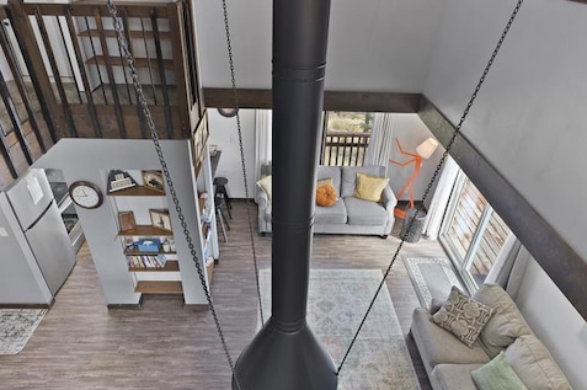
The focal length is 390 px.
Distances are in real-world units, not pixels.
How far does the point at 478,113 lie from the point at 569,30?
1.06 metres

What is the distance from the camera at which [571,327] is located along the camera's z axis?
367 cm

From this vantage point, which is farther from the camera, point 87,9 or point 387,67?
point 387,67

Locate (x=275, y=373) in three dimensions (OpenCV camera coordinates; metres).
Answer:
(-0.07, 0.72, 1.54)

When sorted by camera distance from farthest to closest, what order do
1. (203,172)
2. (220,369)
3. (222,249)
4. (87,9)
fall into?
(222,249)
(203,172)
(220,369)
(87,9)

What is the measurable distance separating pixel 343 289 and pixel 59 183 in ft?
16.0

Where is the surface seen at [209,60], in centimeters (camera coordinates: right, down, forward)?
(-94, -149, 443)

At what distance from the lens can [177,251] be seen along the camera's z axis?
4.48 m

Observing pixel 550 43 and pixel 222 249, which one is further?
pixel 222 249

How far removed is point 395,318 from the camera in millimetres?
4993

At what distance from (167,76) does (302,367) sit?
3.74 metres

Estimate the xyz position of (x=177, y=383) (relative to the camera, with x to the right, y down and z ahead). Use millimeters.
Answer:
(-1229, 2000, 4035)

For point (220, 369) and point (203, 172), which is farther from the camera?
point (203, 172)

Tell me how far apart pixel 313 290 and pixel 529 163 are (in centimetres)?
333

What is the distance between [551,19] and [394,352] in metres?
3.58

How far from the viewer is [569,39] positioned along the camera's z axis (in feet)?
7.99

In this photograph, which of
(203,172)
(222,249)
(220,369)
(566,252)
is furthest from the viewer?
(222,249)

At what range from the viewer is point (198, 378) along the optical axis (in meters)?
4.09

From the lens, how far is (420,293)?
537 cm

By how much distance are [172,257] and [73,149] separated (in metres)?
1.72

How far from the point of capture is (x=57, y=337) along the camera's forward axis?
4.45 meters

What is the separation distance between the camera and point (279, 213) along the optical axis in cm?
140

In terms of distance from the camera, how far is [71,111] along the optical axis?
11.2 ft
